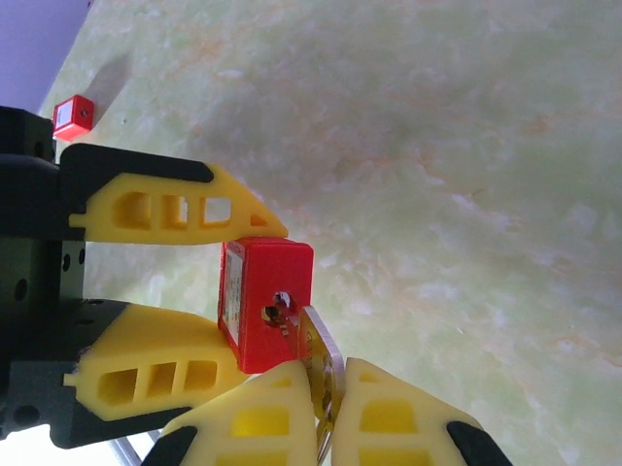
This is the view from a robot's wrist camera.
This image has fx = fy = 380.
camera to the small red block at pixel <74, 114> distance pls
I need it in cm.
41.4 cm

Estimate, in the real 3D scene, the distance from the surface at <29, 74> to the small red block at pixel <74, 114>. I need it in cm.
22.6 cm

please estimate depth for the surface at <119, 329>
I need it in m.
0.125 m

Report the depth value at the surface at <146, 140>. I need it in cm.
37.6 cm

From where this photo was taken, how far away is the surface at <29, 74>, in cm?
54.8 cm

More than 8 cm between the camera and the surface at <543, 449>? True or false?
true

